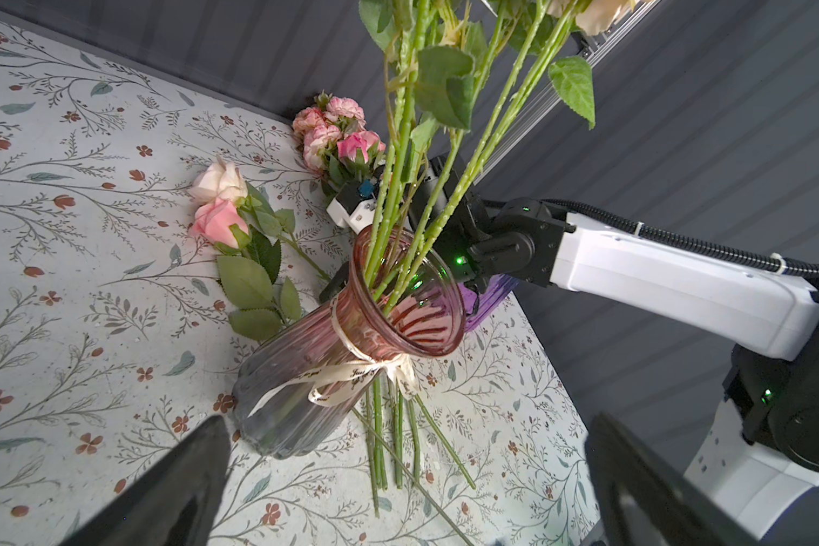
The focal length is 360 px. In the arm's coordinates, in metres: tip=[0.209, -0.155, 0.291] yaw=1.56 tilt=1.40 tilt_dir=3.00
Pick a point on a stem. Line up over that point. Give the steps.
Stem: pixel (431, 420)
Going straight down, the gripper lands: below the image
Offset right in the image ≈ 0.254 m
Offset up in the image ≈ 0.176 m
Image right, in the arm's axes = (cos(yaw), sin(yaw)) = (cos(1.56), sin(1.56)) = (0.011, 1.000)
Image up, in the arm's axes = (-sin(yaw), cos(yaw)) = (-1.000, 0.011)
Move = offset right × image right + offset up × image up = 0.254 × (0.011, 1.000) + 0.176 × (-1.000, 0.011) = (-0.173, 0.256) m
Goal = tip + move = (0.209, -0.155) + (-0.173, 0.256) = (0.036, 0.101) m
Length of the move = √((-0.173)² + 0.256²) = 0.309 m
Lined up to begin with (within 0.02 m)? 0.309 ≥ 0.02, so no
